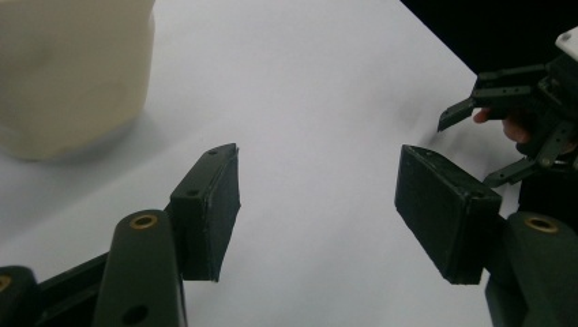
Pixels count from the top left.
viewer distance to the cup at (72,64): 0.119m
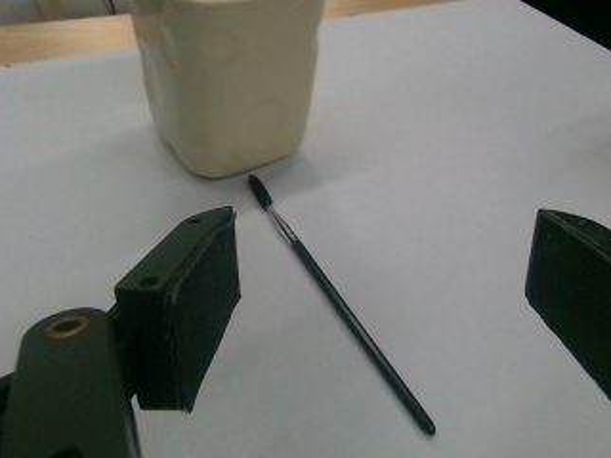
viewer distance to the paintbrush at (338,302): 0.213m
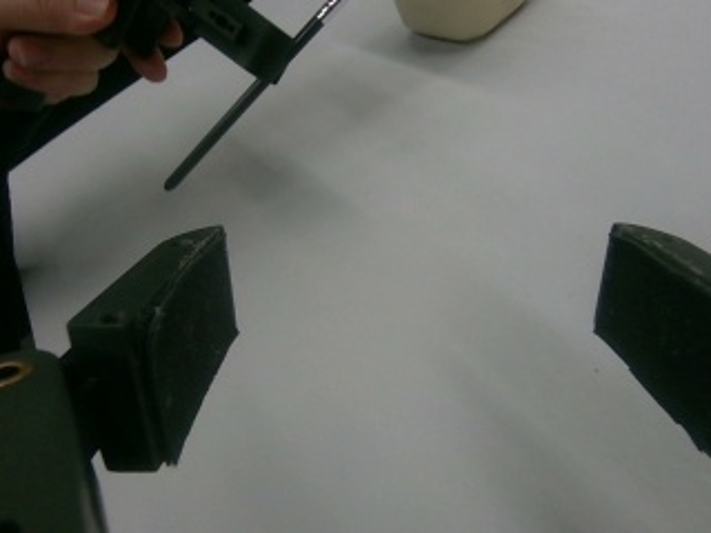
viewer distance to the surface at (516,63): 0.286m
